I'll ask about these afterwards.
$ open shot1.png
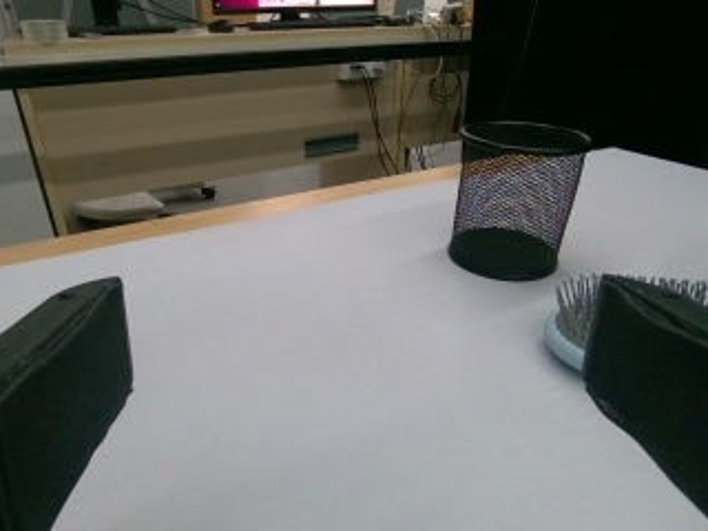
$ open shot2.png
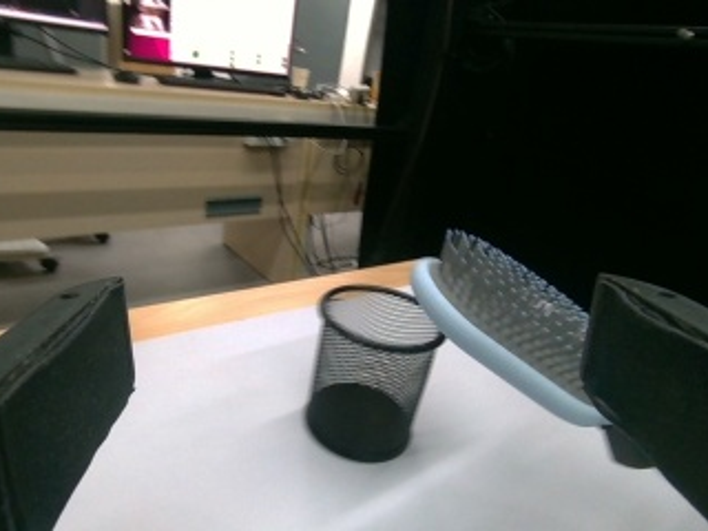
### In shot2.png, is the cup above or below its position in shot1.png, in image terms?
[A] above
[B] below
[B] below

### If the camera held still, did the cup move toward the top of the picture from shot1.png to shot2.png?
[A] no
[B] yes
[A] no

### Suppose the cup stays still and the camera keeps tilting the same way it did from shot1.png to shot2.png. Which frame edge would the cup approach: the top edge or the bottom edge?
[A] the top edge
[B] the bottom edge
[B] the bottom edge

